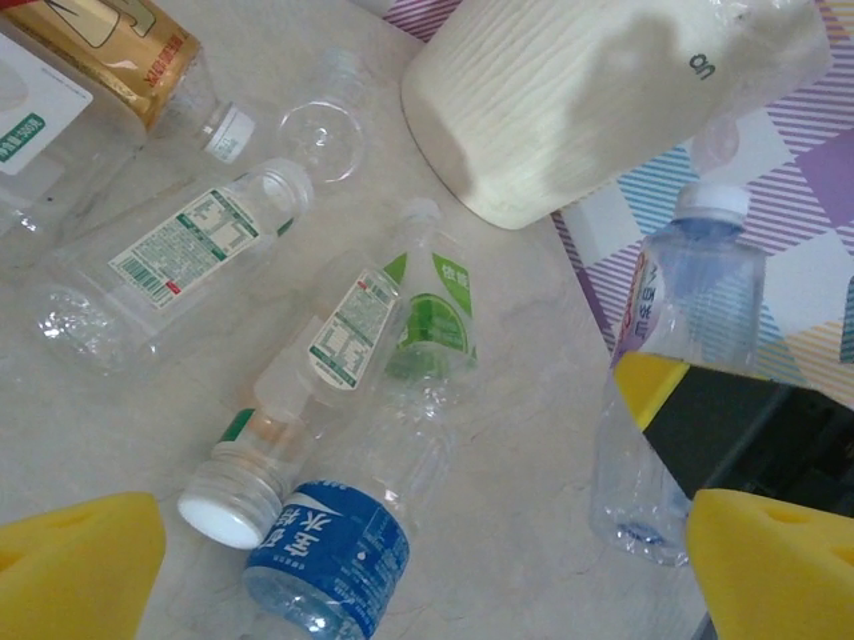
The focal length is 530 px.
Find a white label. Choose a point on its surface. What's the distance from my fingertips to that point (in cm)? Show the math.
Where the fingertips would meet: at (423, 519), depth ≈ 9.3 cm
White label: at (211, 230), depth ≈ 23.5 cm
Ahead = object depth − fingertip depth = 23.5 − 9.3 = 14.2 cm
Right of the fingertips ≈ -9.5 cm
Down from the fingertips ≈ -7.7 cm
Straight-line distance = √(ahead² + right² + down²) = √(14.2² + (-9.5)² + (-7.7)²) = 18.7 cm
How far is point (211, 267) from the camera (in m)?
0.227
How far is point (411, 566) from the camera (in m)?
0.310
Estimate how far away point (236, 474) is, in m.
0.216
